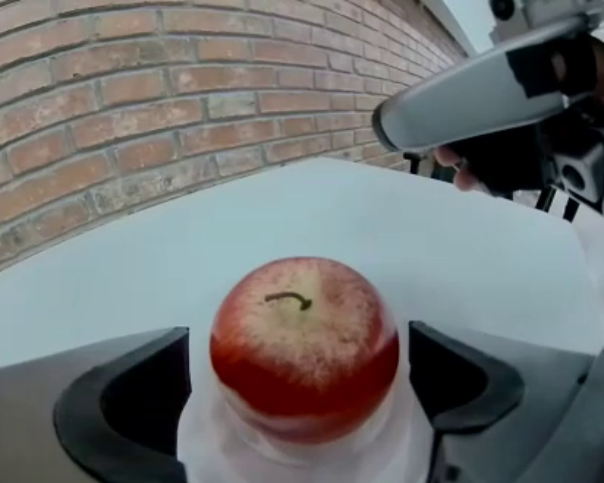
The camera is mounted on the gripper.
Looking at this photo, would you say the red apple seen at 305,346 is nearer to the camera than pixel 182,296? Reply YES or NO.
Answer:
YES
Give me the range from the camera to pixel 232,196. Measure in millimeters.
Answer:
387 mm or so.
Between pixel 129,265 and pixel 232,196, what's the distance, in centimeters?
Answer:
Roughly 21.0 cm in a straight line.
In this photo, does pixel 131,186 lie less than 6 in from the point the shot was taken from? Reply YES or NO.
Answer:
NO
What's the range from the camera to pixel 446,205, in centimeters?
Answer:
30.5 cm.
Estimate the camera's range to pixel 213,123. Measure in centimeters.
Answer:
That's 38.5 cm.
